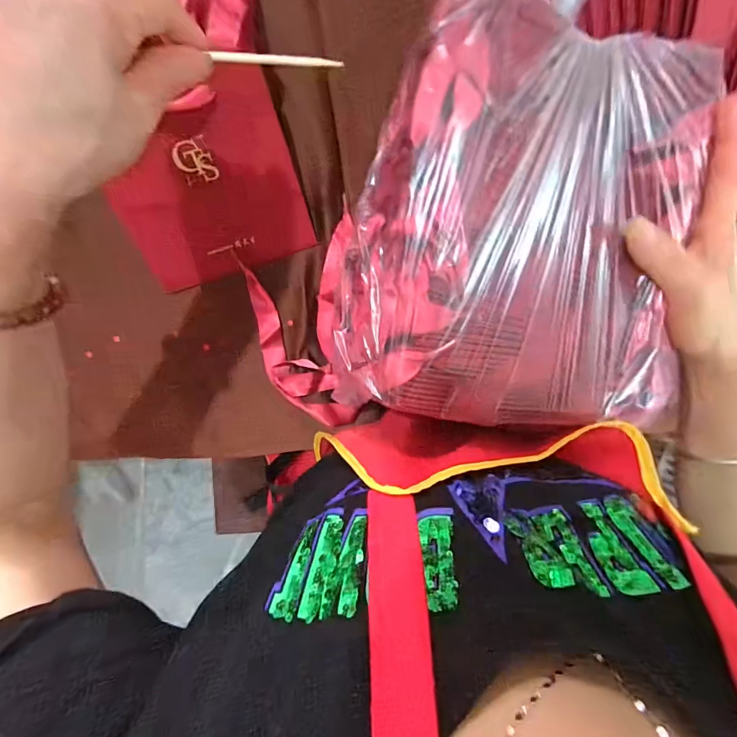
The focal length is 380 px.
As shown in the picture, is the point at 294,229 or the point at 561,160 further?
the point at 294,229

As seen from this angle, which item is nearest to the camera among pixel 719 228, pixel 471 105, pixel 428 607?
pixel 428 607

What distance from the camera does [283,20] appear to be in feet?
1.048

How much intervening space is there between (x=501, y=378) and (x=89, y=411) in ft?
1.154

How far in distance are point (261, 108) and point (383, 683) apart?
35.3cm

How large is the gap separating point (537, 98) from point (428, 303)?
12.2 centimetres

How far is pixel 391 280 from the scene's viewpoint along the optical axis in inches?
8.92

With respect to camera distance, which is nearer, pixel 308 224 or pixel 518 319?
pixel 518 319

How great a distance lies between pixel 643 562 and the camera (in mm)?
179

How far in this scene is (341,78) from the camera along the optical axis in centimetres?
33.4

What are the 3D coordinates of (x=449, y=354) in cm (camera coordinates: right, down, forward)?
(4.8, -0.8, 22.8)

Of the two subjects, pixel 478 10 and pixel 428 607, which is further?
pixel 478 10

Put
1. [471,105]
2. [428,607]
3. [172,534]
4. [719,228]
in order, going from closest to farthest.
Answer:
[428,607] < [471,105] < [719,228] < [172,534]

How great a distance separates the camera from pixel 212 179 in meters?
0.304

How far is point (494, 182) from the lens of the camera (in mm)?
209

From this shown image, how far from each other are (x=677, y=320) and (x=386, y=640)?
0.250 metres

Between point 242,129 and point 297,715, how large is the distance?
0.363 meters

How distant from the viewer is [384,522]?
0.193m

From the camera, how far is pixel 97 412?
0.345 m

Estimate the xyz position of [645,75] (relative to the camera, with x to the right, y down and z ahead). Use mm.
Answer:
(155, -163, 212)

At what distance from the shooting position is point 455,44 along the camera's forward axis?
203 millimetres

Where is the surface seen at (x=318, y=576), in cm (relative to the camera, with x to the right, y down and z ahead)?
(-2.4, 9.9, 18.2)

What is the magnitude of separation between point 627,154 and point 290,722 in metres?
0.334
